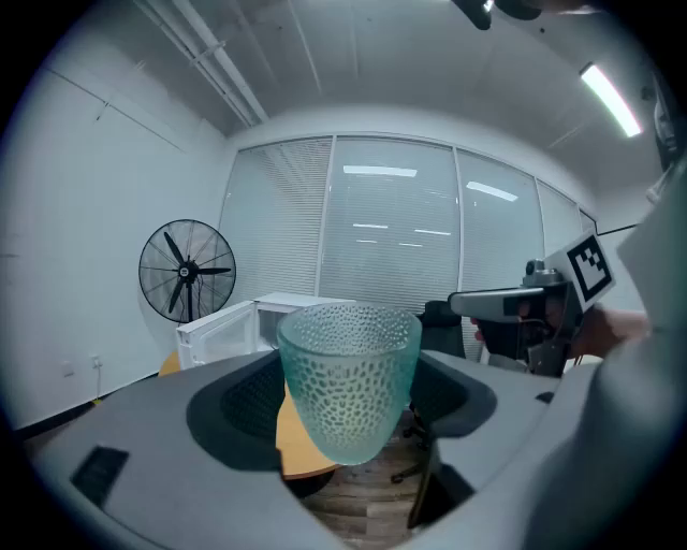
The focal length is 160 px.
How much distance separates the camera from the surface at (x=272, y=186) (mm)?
1257 mm.
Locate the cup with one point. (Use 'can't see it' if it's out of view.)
(x=349, y=377)
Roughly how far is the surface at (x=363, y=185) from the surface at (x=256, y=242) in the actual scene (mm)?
1004 mm.
